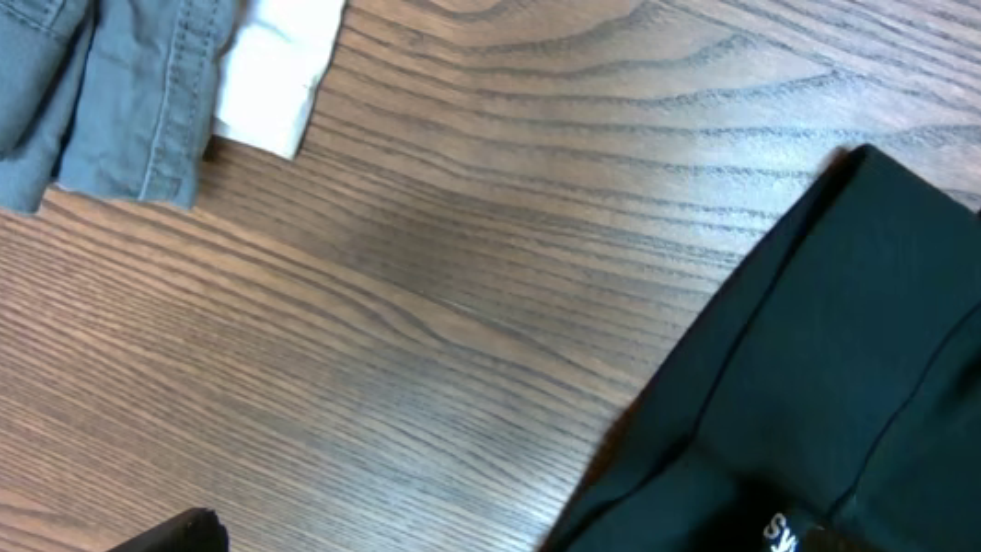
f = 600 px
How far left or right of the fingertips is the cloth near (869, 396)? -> 12.5 cm to the right, approximately.
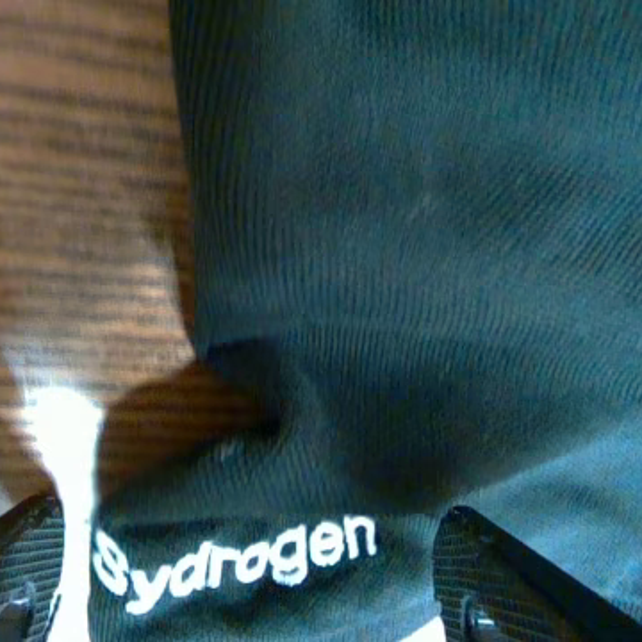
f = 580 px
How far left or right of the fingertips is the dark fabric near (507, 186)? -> 3.5 cm to the right, approximately.
